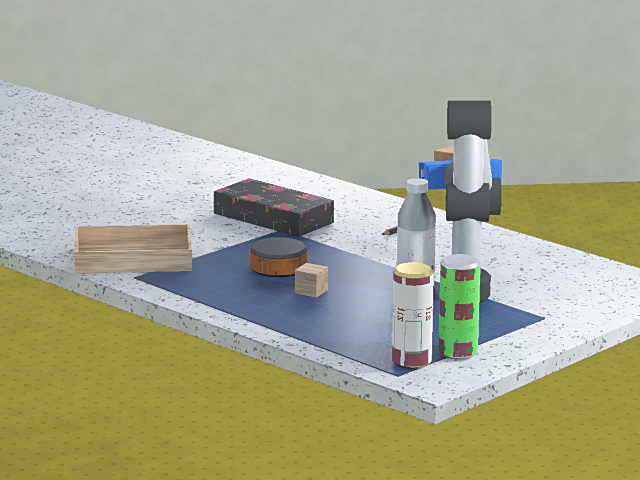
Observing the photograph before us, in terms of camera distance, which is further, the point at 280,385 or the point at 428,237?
the point at 280,385

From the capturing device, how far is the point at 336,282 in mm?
3701

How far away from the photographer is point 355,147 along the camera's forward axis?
675.6 centimetres

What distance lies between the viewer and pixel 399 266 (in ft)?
11.070

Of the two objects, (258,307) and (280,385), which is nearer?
(258,307)

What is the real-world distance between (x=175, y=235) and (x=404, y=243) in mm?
396

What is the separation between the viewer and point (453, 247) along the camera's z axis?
3.617 meters

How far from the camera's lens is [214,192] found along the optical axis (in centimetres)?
397.5

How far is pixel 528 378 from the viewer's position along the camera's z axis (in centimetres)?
341.8

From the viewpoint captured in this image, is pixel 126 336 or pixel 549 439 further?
pixel 126 336

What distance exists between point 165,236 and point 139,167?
39.7 centimetres

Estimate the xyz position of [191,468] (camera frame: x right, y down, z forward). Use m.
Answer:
(-0.257, 0.457, 5.109)

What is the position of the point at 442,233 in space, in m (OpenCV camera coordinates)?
(0.188, -0.010, 3.913)

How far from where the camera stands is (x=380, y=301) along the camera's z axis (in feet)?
11.905

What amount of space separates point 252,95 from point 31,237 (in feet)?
9.285

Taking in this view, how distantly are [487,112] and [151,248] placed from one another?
0.588 m

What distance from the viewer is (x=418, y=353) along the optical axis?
3.381m
